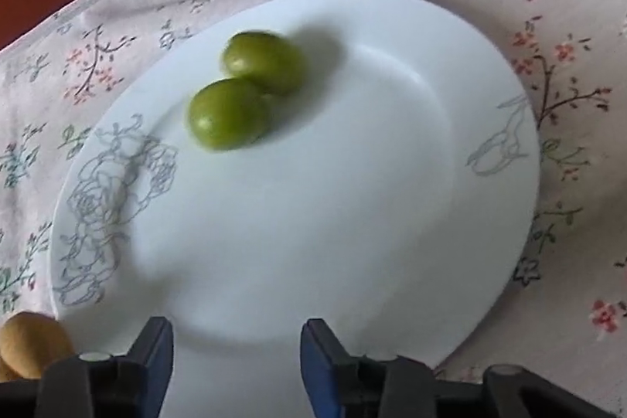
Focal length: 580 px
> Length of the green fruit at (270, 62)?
3.7 centimeters.
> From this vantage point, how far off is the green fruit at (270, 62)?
24.2 centimeters.
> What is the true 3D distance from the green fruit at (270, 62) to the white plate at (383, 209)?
8.2 centimeters.
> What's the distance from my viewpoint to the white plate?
20.3 centimeters.
